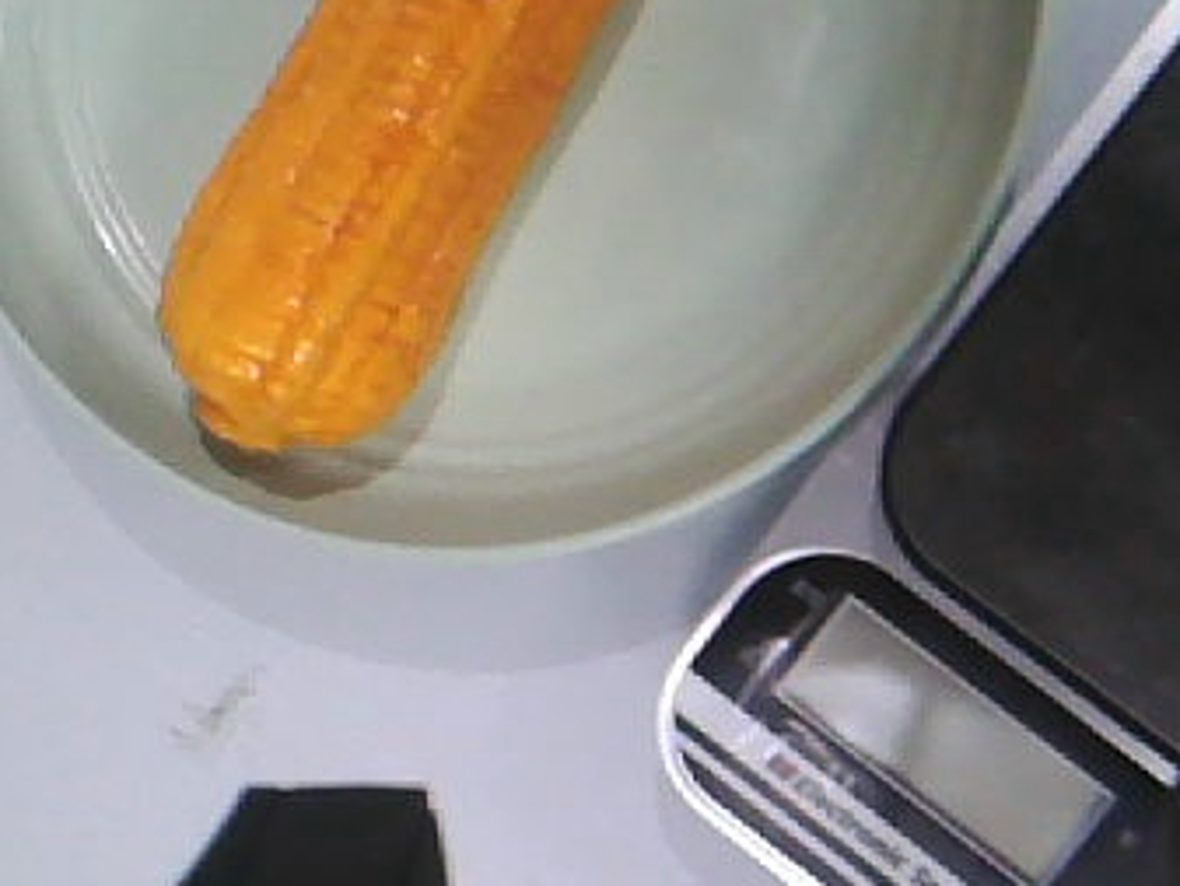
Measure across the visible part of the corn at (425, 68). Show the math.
Real span ~ 4.1 cm
Opposite edges: (315, 11), (549, 132)
Span in pixels = sqrt((549 - 315)**2 + (132 - 11)**2) = 263 px
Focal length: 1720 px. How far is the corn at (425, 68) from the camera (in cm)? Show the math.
Distance from the camera = focal length * real span / span in pixels = 1720 * 4.1 / 263 = 26.8 cm
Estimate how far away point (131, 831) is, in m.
0.322
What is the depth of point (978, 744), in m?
0.280
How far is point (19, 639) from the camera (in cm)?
32.5
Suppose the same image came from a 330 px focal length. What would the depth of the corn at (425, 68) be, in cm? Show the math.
Distance from the camera = focal length * real span / span in pixels = 330 * 4.1 / 263 = 5.1 cm
